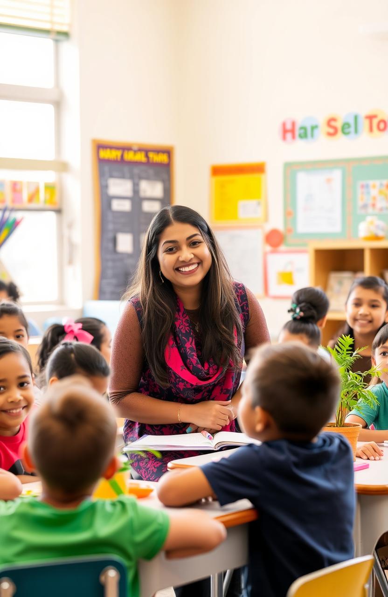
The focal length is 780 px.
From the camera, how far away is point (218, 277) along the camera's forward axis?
239 cm

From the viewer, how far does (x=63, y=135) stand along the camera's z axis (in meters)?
6.12

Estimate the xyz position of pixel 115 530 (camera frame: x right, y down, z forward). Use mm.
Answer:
(-130, 386, 1293)

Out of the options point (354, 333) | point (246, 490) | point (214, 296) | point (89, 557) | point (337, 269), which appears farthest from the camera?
point (337, 269)

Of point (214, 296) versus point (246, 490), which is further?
point (214, 296)

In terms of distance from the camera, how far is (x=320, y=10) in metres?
5.64

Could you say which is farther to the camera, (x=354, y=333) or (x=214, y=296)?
(x=354, y=333)

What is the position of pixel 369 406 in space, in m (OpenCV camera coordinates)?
(0.56, 0.34, 2.46)

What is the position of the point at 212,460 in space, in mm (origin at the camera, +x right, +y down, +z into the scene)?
(46, 392, 1877)

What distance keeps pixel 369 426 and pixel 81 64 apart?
4308mm

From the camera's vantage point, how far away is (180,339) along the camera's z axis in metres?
2.33

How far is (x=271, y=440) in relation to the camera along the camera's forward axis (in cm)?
154

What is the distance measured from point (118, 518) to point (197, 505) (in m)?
0.32

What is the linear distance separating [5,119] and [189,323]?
13.2 ft

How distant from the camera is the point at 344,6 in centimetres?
552

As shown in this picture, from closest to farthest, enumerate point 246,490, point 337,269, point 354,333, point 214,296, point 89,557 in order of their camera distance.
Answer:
point 89,557 < point 246,490 < point 214,296 < point 354,333 < point 337,269

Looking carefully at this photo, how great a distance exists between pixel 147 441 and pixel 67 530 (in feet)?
2.55

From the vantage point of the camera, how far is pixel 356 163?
5562 millimetres

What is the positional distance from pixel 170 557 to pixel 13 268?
4.75 metres

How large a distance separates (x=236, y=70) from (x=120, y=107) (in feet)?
3.18

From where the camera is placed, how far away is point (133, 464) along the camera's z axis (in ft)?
7.54

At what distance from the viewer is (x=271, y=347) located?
1.56 meters

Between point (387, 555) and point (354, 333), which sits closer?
point (387, 555)
